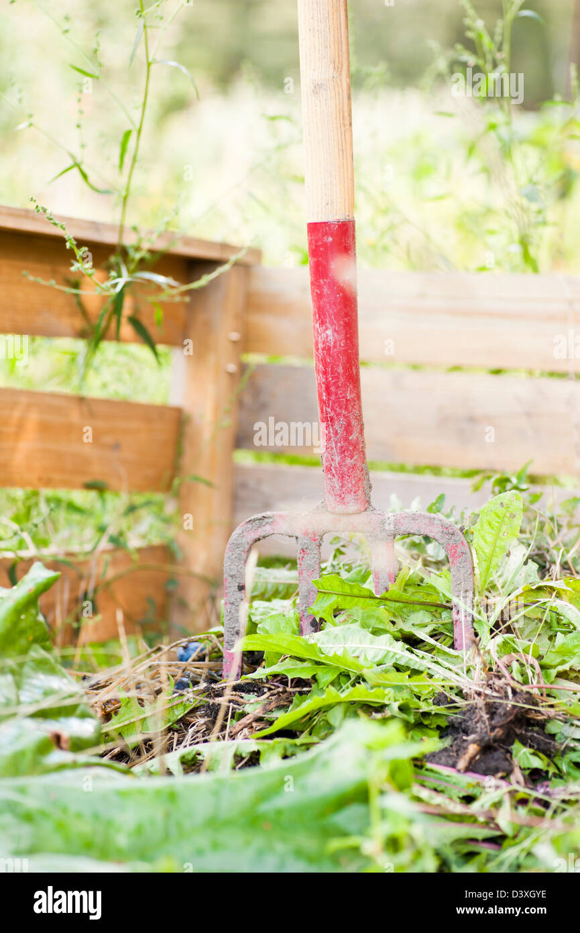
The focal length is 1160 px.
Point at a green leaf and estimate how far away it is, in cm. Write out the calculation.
Location: (326, 703)
Edge pixels: (255, 733), (391, 691)
Apparent size = sqrt((391 - 255)^2 + (733 - 691)^2) = 142 px
True size: about 10.0 cm
Depth = focal length * true size / apparent size = 1160 * 10.0 / 142 = 81.7 cm
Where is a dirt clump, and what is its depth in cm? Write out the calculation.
Location: (493, 734)
Edge pixels: (427, 758), (544, 715)
Apparent size = sqrt((544 - 427)^2 + (758 - 715)^2) = 125 px
True size: about 8.7 cm
Depth = focal length * true size / apparent size = 1160 * 8.7 / 125 = 80.7 cm
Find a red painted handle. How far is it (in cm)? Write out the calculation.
Location: (338, 363)
Edge pixels: (330, 223), (347, 511)
Apparent size = sqrt((347 - 330)^2 + (511 - 223)^2) = 289 px
True size: about 24.5 cm
Depth = focal length * true size / apparent size = 1160 * 24.5 / 289 = 98.3 cm
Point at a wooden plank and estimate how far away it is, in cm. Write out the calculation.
Location: (208, 439)
Edge pixels: (194, 629), (219, 277)
Apparent size = sqrt((219 - 194)^2 + (629 - 277)^2) = 353 px
True size: about 46.2 cm
Depth = focal length * true size / apparent size = 1160 * 46.2 / 353 = 151.8 cm
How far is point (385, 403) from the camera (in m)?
1.510
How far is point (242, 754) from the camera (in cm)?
82.3
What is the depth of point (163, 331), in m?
1.494
